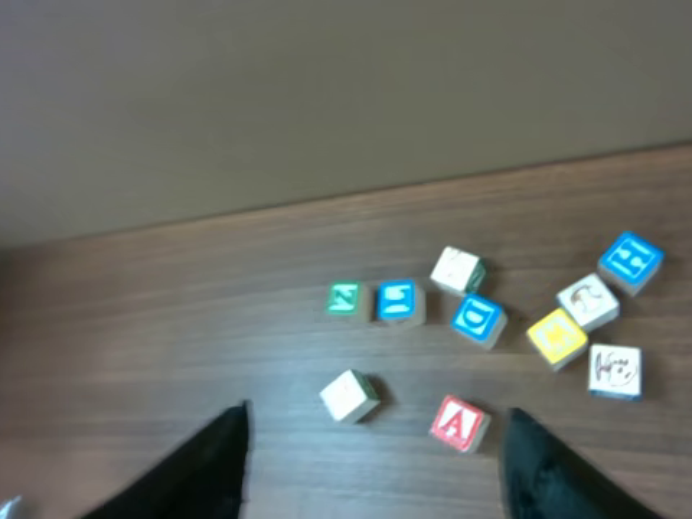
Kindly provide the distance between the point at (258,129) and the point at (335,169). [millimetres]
~84 mm
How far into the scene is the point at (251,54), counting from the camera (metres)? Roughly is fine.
0.33 m, roughly.
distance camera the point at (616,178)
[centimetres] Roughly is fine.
37 cm from the camera.
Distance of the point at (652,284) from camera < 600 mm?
Yep
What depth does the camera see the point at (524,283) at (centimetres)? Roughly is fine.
Roughly 38 cm.
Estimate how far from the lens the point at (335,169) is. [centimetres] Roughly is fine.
Estimated at 45 cm.
